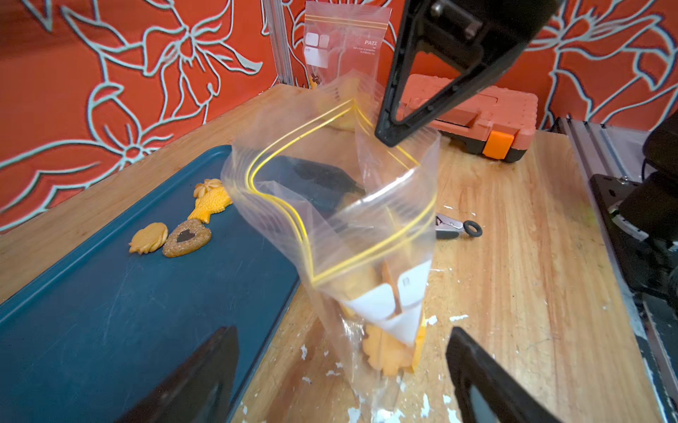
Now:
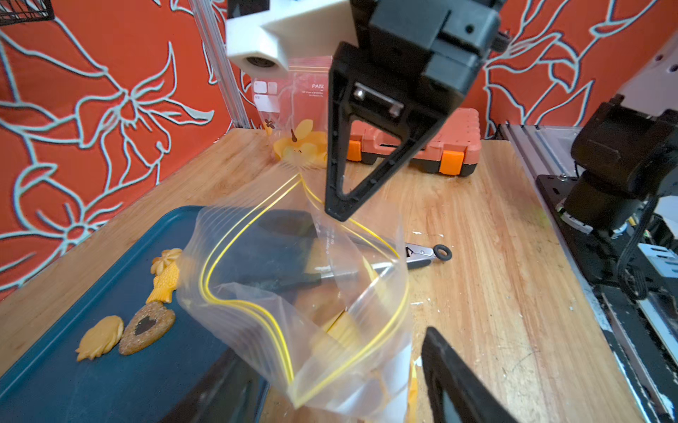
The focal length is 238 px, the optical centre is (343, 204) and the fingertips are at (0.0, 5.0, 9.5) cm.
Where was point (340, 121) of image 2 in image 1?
[410, 38]
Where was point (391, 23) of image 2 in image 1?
out of view
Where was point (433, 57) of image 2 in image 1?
out of view
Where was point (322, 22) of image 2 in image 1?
out of view
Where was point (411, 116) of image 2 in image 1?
[487, 38]
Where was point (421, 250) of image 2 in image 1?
[451, 222]
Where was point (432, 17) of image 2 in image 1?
out of view
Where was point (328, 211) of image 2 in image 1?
[378, 134]
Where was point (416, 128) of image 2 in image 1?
[489, 53]
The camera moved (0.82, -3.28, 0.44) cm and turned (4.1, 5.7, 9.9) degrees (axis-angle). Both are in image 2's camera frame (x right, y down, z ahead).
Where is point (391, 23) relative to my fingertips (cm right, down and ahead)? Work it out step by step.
Match in image 1: out of view, so can't triangulate
Depth by eye: about 9.9 cm
Right of the camera: about 2.0 cm
Down from the camera: about -7.1 cm
Offset = (right, down, depth) - fingertips = (2.0, -7.1, 9.9) - (0.0, 5.0, 9.5) = (2.0, -12.1, 0.4) cm
If I closed now, would that point be between the fingertips? no
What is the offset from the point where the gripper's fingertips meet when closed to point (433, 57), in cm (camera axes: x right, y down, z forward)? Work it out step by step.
Match in image 1: out of view, so can't triangulate
Depth by eye: about 10.0 cm
Right of the camera: about 3.8 cm
Down from the camera: about -5.8 cm
Offset = (right, down, depth) - fingertips = (3.8, -5.8, 10.0) - (0.0, 5.0, 9.5) = (3.8, -10.8, 0.5) cm
If I closed now, would that point be between the fingertips? no
